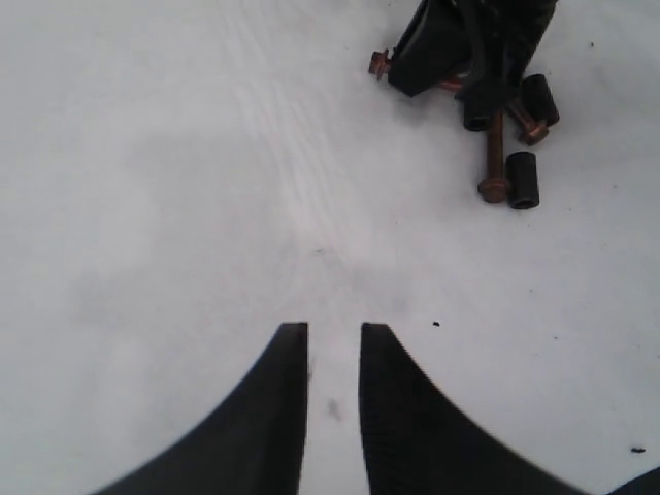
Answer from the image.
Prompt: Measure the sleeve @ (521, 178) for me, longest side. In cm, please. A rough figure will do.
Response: 4 centimeters

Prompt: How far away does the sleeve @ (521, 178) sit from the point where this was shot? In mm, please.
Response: 329 millimeters

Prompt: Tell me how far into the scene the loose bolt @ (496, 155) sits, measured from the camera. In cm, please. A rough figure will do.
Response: 34 centimeters

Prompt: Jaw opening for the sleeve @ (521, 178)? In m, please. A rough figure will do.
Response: 0.02 meters

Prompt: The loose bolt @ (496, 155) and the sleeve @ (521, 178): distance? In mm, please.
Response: 23 millimeters

